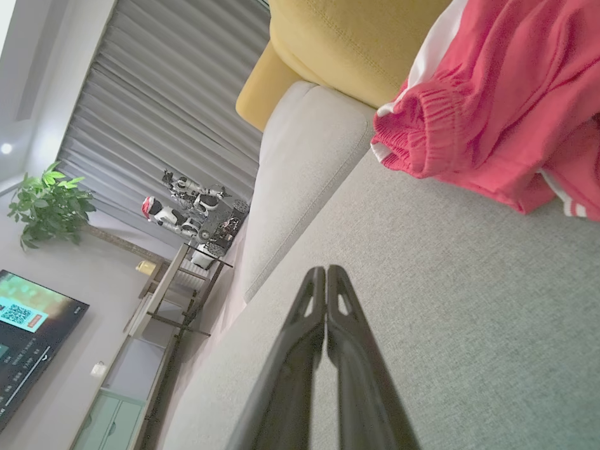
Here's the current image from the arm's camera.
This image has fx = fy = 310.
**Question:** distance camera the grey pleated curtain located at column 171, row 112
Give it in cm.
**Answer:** 369.1 cm

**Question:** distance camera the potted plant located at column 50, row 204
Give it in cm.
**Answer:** 313.9 cm

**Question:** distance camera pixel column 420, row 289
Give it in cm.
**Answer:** 20.8 cm

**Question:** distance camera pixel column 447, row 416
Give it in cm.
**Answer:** 15.4 cm

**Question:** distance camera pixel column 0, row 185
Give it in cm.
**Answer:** 346.0 cm

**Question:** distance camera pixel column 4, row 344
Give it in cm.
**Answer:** 219.8 cm

